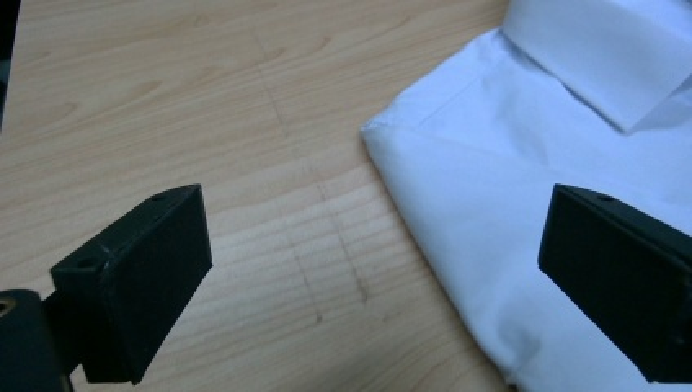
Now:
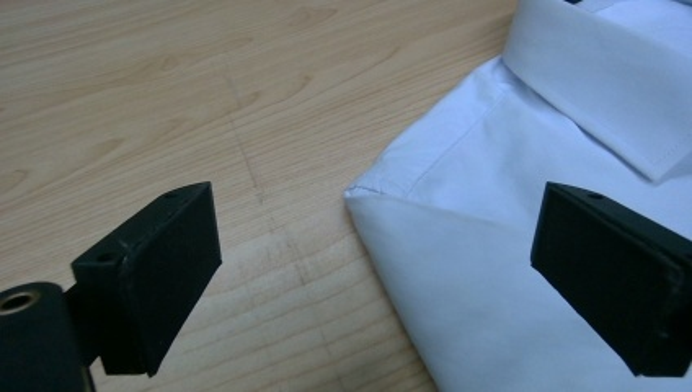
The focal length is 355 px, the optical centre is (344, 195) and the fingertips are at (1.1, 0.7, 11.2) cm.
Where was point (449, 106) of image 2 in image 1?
[453, 65]
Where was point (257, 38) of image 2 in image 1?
[281, 3]
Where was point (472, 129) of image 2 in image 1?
[473, 84]
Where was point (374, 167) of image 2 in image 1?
[387, 109]
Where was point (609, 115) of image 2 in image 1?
[591, 75]
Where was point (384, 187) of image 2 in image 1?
[395, 123]
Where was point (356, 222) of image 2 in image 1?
[371, 150]
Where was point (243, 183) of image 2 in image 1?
[271, 121]
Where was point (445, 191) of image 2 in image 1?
[449, 129]
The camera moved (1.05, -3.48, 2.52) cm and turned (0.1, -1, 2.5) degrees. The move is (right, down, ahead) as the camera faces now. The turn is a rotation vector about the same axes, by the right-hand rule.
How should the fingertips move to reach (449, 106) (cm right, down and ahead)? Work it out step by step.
In image 1: (453, 65)
Lens distortion: small
Without the rotation = (453, 65) rotated by (-0.1, 1, -2.5) degrees = (454, 60)
Disparity in y = 60 - 106 = -46 px
Pixels from centre = 60 - 195 = -135 px
Depth = (focal length * move down - pixels from centre * move ahead) / disparity = (355 * (-3.48) - (-135) * 2.52) / (-46) = (-1235.4 - (-340.2)) / (-46) = -895.2 / (-46) = 19.5 cm
Right of the camera = (x - centre x) * depth / focal length = (449 - 344) * 19.5 / 355 = 5.8 cm
Down from the camera = (y - centre y) * depth / focal length = (106 - 195) * 19.5 / 355 = -4.9 cm
Offset = (right, down, depth) - fingertips = (5.8, -4.9, 19.5) - (1.1, 0.7, 11.2) = (4.7, -5.6, 8.3) cm
Between the fingers? no
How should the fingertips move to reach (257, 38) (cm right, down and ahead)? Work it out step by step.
In image 1: (281, 3)
Lens distortion: small
Without the rotation = (281, 3) rotated by (-0.1, 1, -2.5) degrees = (279, 7)
Disparity in y = 7 - 38 = -31 px
Pixels from centre = 7 - 195 = -188 px
Depth = (focal length * move down - pixels from centre * move ahead) / disparity = (355 * (-3.48) - (-188) * 2.52) / (-31) = (-1235.4 - (-473.76)) / (-31) = -761.64 / (-31) = 24.6 cm
Right of the camera = (x - centre x) * depth / focal length = (257 - 344) * 24.6 / 355 = -6.0 cm
Down from the camera = (y - centre y) * depth / focal length = (38 - 195) * 24.6 / 355 = -10.9 cm
Offset = (right, down, depth) - fingertips = (-6.0, -10.9, 24.6) - (1.1, 0.7, 11.2) = (-7.1, -11.6, 13.4) cm
Between the fingers? no
